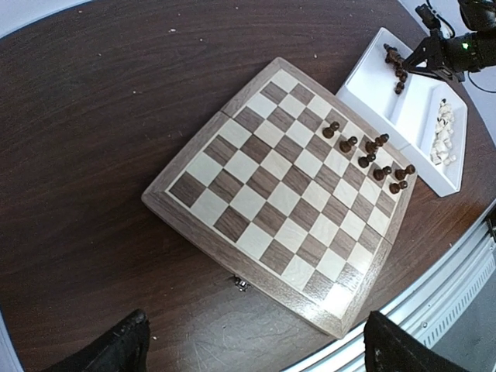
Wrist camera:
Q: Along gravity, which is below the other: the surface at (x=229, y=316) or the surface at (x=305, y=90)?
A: surface at (x=229, y=316)
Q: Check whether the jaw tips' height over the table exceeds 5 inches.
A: Yes.
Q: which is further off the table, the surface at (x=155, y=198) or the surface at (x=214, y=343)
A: surface at (x=155, y=198)
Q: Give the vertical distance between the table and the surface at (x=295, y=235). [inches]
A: 1.0
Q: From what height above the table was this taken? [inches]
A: 11.8
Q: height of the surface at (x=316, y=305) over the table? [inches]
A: 0.9
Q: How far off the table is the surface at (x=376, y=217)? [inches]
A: 1.0
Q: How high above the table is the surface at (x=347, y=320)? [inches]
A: 1.0
